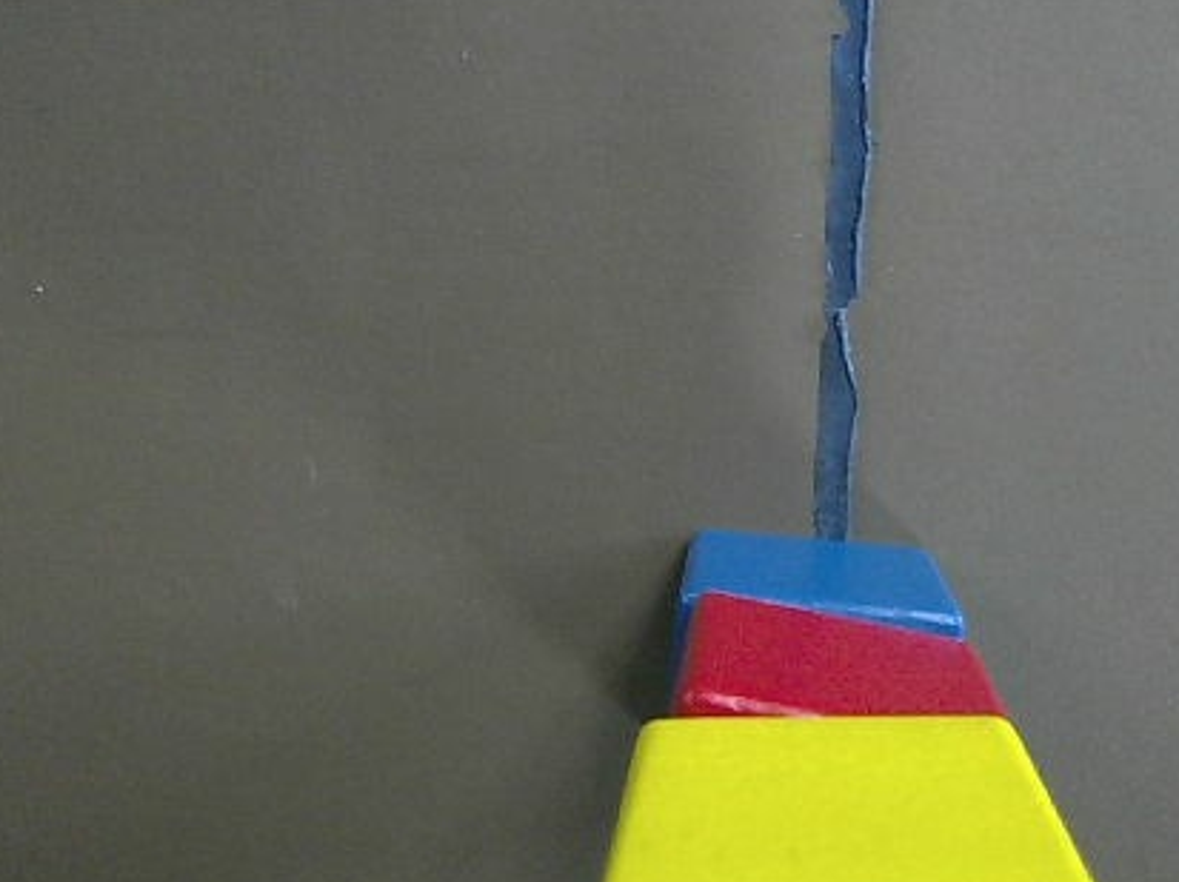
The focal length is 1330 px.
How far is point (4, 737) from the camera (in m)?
0.280
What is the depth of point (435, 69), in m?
0.274
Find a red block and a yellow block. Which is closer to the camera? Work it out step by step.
Red block: at (760, 657), depth ~ 21.0 cm
Yellow block: at (777, 837), depth ~ 15.1 cm
Depths: 15.1 < 21.0
Closer to the camera: yellow block
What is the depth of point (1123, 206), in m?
0.278
